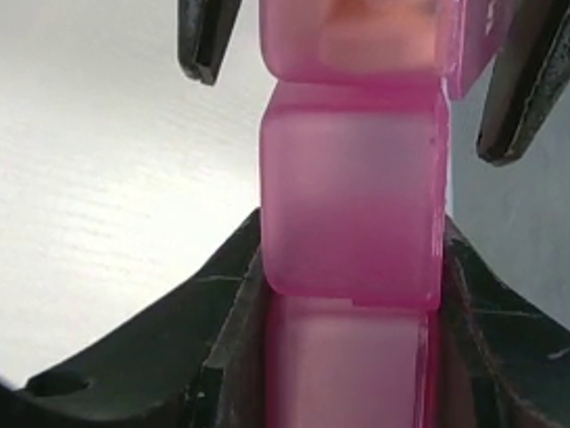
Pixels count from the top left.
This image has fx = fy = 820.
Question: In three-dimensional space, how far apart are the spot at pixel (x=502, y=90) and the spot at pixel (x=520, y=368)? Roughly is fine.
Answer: They're about 2 inches apart.

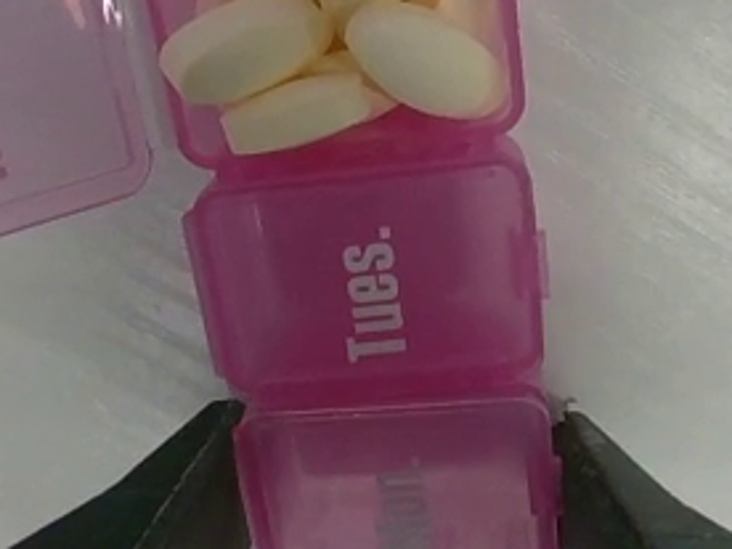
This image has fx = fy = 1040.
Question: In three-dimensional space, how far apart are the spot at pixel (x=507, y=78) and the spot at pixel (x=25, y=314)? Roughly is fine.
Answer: They're about 3 inches apart.

